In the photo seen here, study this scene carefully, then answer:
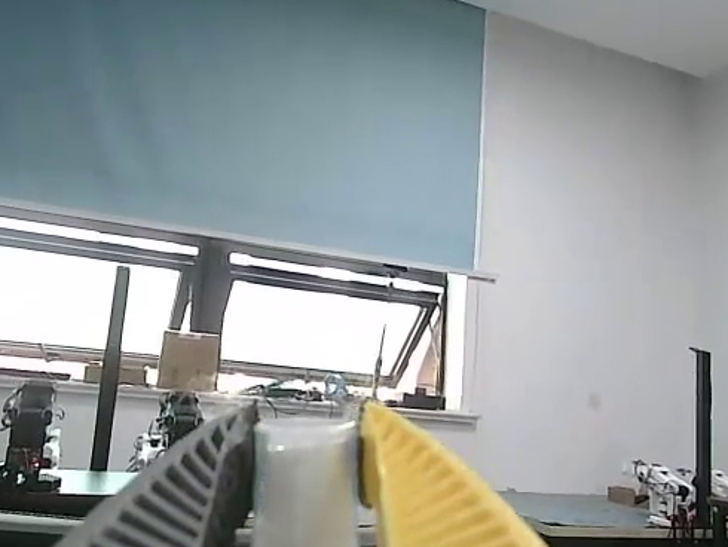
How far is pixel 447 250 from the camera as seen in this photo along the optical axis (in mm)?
2599

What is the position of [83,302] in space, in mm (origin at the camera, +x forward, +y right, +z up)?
(2189, -932, -96)

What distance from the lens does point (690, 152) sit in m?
3.162

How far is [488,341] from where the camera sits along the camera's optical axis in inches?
102.77

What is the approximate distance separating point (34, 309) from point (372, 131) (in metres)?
1.340

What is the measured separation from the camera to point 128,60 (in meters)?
2.212

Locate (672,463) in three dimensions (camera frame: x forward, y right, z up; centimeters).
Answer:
(282.1, 125.7, -77.4)

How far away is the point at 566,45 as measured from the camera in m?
2.975

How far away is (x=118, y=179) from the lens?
7.058 feet

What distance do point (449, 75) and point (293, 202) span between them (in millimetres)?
864

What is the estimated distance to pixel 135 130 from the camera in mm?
2192

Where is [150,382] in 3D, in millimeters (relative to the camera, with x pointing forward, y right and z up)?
(2096, -677, -347)

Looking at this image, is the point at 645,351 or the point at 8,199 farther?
the point at 645,351

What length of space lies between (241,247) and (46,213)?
25.42 inches

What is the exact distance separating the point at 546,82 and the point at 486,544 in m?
3.032

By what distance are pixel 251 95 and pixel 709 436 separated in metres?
1.885

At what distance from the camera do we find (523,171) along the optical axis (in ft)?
9.172

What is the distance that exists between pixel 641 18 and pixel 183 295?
2.172m

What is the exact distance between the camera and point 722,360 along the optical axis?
2896mm

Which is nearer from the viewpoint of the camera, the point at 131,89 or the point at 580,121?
the point at 131,89
